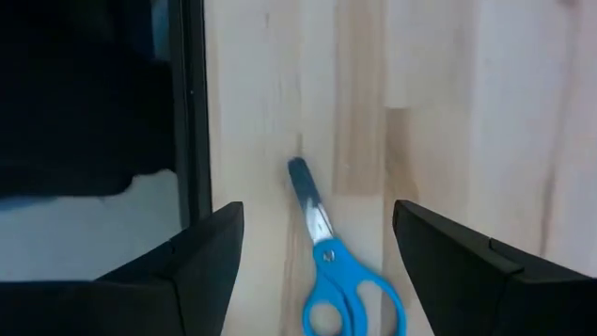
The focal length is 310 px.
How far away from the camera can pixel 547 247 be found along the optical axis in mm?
159

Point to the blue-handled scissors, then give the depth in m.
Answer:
[332, 272], 0.169 m

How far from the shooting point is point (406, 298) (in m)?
0.17

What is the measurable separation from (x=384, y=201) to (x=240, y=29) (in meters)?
0.12

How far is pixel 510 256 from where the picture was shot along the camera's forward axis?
0.07m

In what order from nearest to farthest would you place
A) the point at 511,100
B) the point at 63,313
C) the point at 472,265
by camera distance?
the point at 63,313 → the point at 472,265 → the point at 511,100

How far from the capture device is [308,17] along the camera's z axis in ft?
0.52

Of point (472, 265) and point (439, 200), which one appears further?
point (439, 200)

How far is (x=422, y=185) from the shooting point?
0.16 metres

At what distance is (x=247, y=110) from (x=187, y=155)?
45 millimetres

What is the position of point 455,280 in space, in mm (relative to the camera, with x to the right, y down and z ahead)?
(40, 29, 78)

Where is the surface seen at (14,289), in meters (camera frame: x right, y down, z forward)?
(-0.033, 0.014, 0.036)

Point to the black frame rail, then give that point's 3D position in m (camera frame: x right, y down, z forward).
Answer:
(191, 111), at (-0.061, -0.032, 0.173)

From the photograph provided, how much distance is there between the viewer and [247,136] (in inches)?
6.77

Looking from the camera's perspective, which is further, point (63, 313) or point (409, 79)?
point (409, 79)

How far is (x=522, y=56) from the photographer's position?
0.15m

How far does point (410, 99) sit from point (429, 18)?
0.134 ft

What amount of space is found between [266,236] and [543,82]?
164 millimetres

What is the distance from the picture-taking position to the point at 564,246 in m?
0.16
